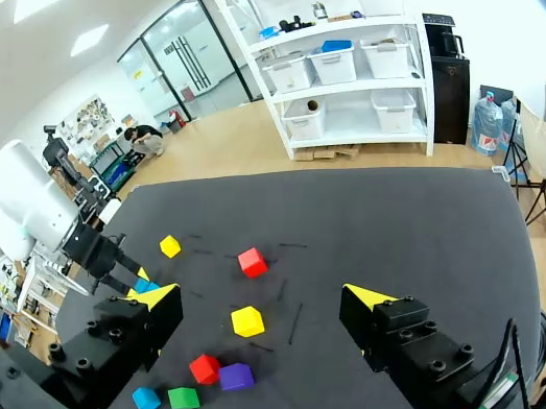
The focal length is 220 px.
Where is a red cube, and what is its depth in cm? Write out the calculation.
Position in the image: (252, 262)
Opposite edges: (246, 251), (258, 275)
Apparent size = √((258 − 246)² + (275 − 251)²) = 27 px
Actual size ≈ 4.1 cm
Distance from the camera = focal length × actual size ÷ apparent size = 220 × 4.1 ÷ 27 = 33.4 cm
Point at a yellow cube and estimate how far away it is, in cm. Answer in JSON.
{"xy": [246, 319], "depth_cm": 25.2}
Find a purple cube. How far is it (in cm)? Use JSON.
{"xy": [237, 375], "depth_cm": 20.3}
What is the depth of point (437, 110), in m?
1.079
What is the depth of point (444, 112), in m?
1.062
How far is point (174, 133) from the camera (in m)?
4.156
